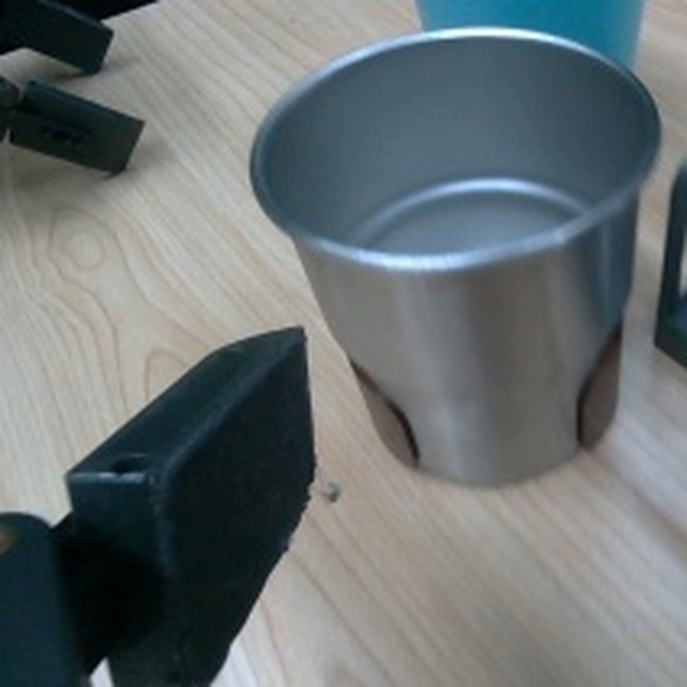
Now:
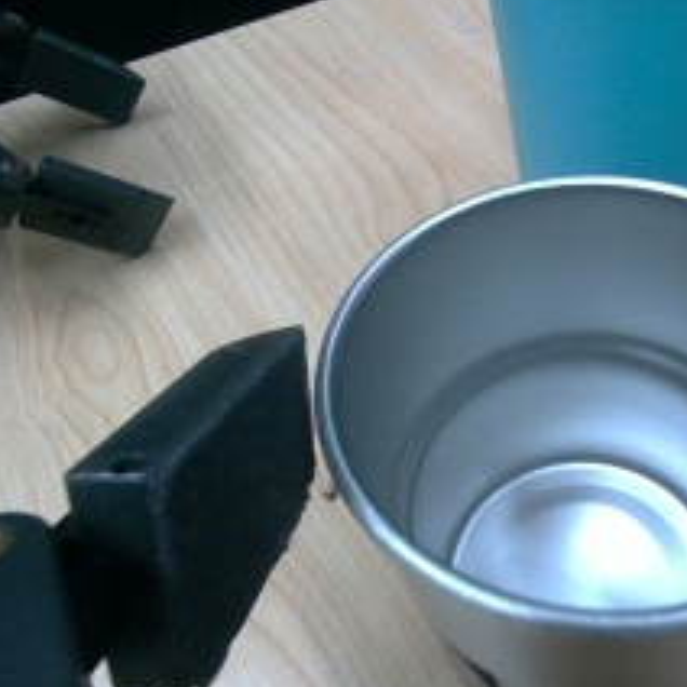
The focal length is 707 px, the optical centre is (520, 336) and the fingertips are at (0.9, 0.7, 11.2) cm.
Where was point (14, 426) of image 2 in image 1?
[17, 306]
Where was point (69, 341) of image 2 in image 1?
[59, 242]
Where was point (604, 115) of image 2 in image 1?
[490, 1]
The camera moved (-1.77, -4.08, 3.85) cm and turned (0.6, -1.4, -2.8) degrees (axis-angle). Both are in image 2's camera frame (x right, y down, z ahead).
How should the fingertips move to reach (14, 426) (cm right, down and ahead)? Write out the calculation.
In image 1: (17, 306)
Lens distortion: small
With the camera's turn undone = (17, 306) rotated by (-0.6, 1.4, 2.8) degrees = (45, 290)
Parallax in y = 290 - 426 = -136 px
Pixels from centre = 290 - 336 = -46 px
Depth = (focal length × move down - pixels from centre × move ahead) / parallax = (707 × (-4.08) - (-46) × 3.85) / (-136) = (-2884.56 - (-177.1)) / (-136) = -2707.46 / (-136) = 19.9 cm
Right of the camera ≈ -14.4 cm
Down from the camera ≈ 2.6 cm
Offset = (right, down, depth) - fingertips = (-14.4, 2.6, 19.9) - (0.9, 0.7, 11.2) = (-15.3, 1.9, 8.7) cm
Between the fingers? no
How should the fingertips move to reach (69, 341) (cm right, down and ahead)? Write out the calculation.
In image 1: (59, 242)
Lens distortion: small
With the camera's turn undone = (59, 242) rotated by (-0.6, 1.4, 2.8) degrees = (89, 229)
Parallax in y = 229 - 341 = -112 px
Pixels from centre = 229 - 336 = -107 px
Depth = (focal length × move down - pixels from centre × move ahead) / parallax = (707 × (-4.08) - (-107) × 3.85) / (-112) = (-2884.56 - (-411.95)) / (-112) = -2472.61 / (-112) = 22.1 cm
Right of the camera = (x - centre x) × depth / focal length = (69 - 520) × 22.1 / 707 = -14.1 cm
Down from the camera = (y - centre y) × depth / focal length = (341 - 336) × 22.1 / 707 = 0.2 cm
Offset = (right, down, depth) - fingertips = (-14.1, 0.2, 22.1) - (0.9, 0.7, 11.2) = (-15.0, -0.5, 10.9) cm
Between the fingers? no
